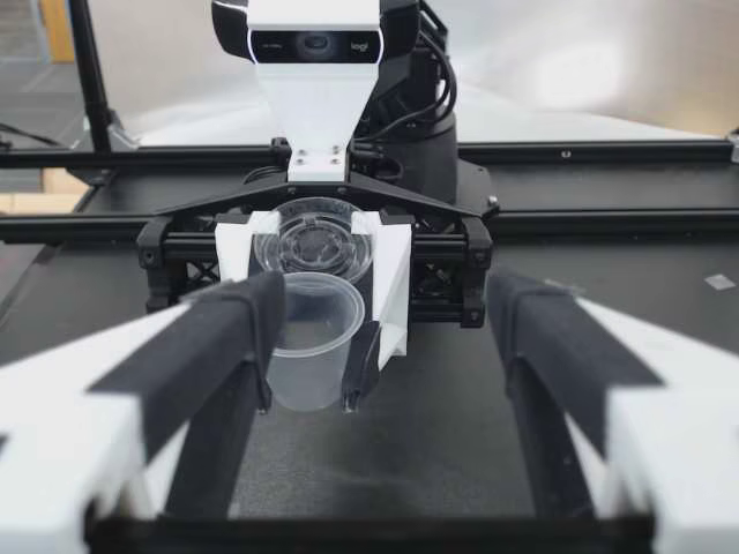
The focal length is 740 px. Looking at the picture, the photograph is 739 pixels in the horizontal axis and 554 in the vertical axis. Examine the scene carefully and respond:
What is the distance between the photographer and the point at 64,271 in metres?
0.658

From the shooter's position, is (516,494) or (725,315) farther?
(725,315)

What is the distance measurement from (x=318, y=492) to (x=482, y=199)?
0.342 m

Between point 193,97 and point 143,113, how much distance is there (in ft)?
0.212

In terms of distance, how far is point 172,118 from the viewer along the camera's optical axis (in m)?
0.912

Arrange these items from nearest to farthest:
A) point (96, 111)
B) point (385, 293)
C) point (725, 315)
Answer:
point (385, 293) < point (725, 315) < point (96, 111)

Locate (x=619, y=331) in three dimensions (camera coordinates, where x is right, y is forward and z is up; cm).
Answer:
(3.0, 8.6, -0.5)

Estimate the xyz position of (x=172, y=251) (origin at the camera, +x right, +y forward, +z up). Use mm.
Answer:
(-85, 324, 16)

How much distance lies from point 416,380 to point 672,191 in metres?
0.438

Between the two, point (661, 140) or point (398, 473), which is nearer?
point (398, 473)

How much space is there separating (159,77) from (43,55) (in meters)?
3.480

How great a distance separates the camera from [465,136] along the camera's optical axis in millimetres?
912

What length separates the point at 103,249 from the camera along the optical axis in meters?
0.695

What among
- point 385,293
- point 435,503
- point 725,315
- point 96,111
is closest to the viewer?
point 385,293

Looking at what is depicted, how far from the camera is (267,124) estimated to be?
911mm

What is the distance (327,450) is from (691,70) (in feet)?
2.362

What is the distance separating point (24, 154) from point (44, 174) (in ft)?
0.105

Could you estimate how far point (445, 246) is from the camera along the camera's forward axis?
32.5 centimetres

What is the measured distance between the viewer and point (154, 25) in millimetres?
850

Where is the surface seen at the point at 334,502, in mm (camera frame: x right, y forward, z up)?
(-18, 421, -123)

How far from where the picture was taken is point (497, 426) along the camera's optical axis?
0.476 metres

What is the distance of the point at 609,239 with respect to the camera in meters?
0.706

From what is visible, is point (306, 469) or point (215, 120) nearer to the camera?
point (306, 469)
